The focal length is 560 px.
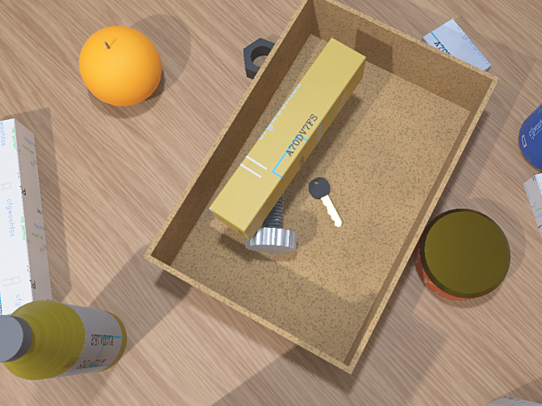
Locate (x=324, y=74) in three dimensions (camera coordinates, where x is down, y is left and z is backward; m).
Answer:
(-0.115, -0.048, -0.500)

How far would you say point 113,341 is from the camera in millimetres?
502

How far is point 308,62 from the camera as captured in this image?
600mm

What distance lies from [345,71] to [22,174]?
322 millimetres

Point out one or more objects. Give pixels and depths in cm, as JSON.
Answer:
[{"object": "bottle", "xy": [52, 340], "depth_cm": 40.3}, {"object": "box", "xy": [289, 139], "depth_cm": 48.7}]

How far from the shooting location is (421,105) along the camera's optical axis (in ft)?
1.906

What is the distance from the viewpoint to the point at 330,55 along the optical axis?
1.653 feet

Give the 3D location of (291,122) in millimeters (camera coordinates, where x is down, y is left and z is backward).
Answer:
(-71, -18, -491)

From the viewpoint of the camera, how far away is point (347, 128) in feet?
1.900

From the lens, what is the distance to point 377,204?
1.829ft

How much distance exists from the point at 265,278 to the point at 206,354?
91mm

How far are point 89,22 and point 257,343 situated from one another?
1.295 feet

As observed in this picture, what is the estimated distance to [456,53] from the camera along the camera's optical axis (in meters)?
0.575

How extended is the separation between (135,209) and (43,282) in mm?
109

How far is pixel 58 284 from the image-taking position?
55.8 cm
